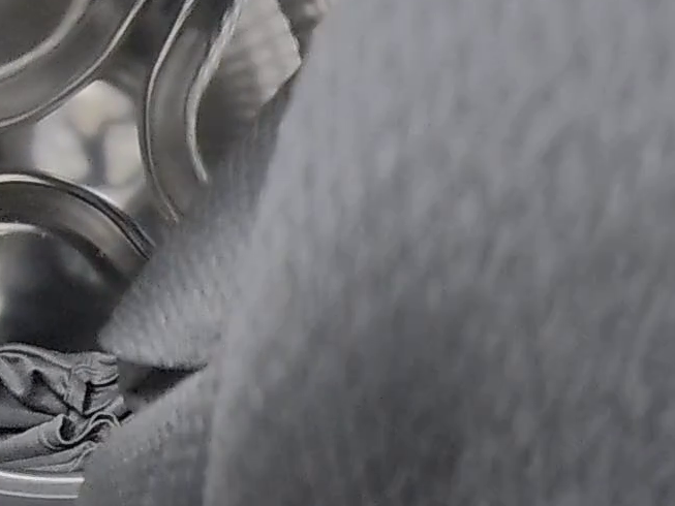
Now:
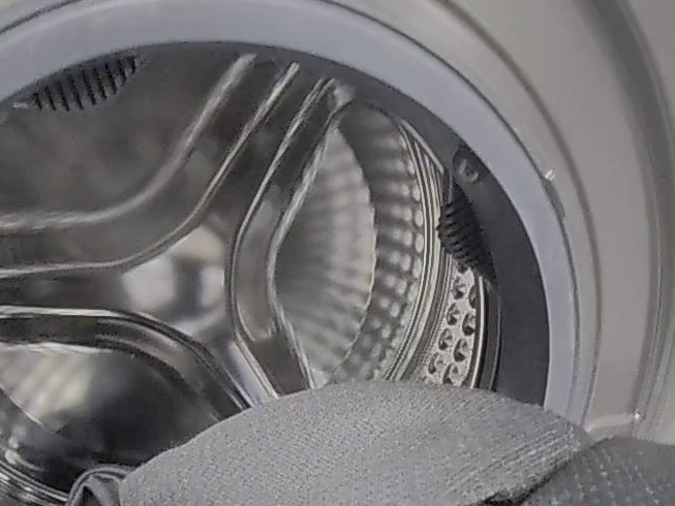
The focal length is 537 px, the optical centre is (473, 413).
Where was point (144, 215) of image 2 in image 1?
[55, 62]
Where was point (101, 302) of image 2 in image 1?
[12, 167]
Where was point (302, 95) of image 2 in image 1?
out of view
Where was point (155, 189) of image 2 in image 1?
[67, 29]
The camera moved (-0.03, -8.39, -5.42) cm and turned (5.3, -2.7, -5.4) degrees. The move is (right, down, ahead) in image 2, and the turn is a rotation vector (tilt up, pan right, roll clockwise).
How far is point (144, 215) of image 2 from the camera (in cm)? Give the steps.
Match in image 1: (55, 62)
Lens distortion: too large to triangulate
Estimated depth: about 35.0 cm
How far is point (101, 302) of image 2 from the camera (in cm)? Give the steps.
Match in image 1: (12, 167)
Lens distortion: too large to triangulate
Estimated depth: about 36.8 cm
